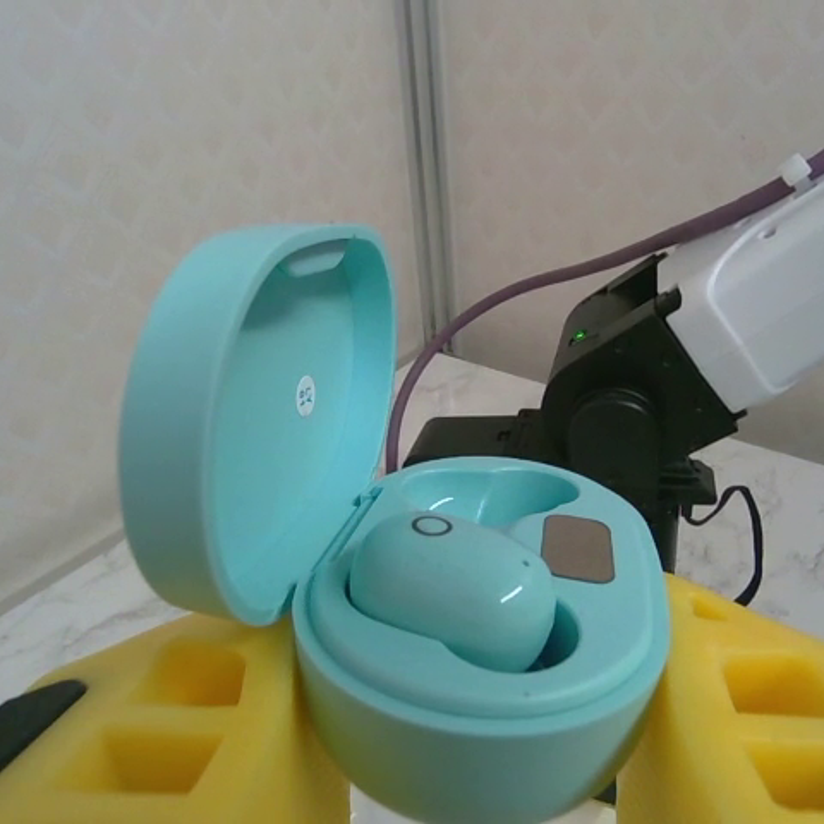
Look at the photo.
To place the earbud at the turquoise charging case near (261,381), the robot would have to move it horizontally to the left in the image.
Carrying the small round white sticker to the earbud means a horizontal move to the right in the frame.
Vertical direction of the earbud from the small round white sticker in the frame: down
Sliding the turquoise charging case near (261,381) over to the earbud would move it in the image in this vertical direction: down.
